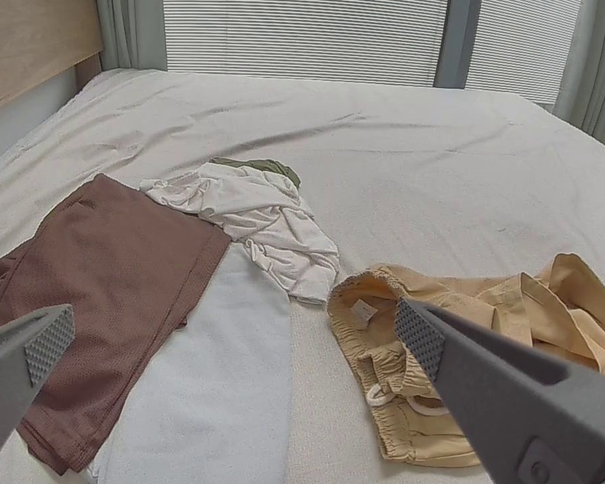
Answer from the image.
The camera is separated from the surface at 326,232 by 23 inches.
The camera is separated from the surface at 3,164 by 21 inches.
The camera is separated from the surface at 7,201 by 18 inches.
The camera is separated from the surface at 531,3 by 52 inches.
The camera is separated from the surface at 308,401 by 14 inches.
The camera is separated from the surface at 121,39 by 41 inches.
